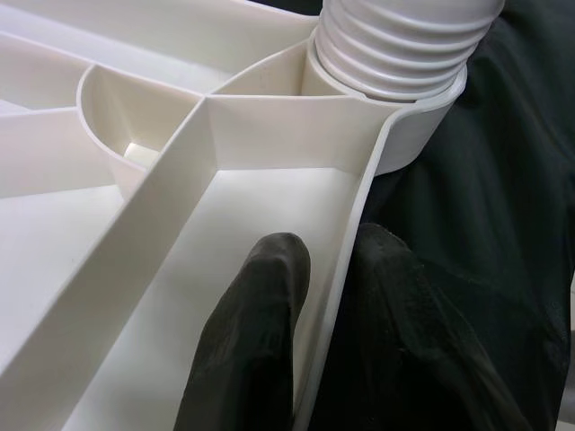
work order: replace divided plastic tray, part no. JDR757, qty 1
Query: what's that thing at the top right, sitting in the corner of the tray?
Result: it's a white ribbed cylinder, like a piece of plastic tube.
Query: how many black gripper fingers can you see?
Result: there are two black gripper fingers.
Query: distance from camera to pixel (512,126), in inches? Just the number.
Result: 7.2
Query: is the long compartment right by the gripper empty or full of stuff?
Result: empty, apart from the gripper finger
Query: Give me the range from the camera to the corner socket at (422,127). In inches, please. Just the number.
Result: 5.3
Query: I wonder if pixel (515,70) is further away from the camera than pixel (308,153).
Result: yes
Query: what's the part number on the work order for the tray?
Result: JDR757
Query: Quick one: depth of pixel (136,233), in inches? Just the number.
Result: 4.4
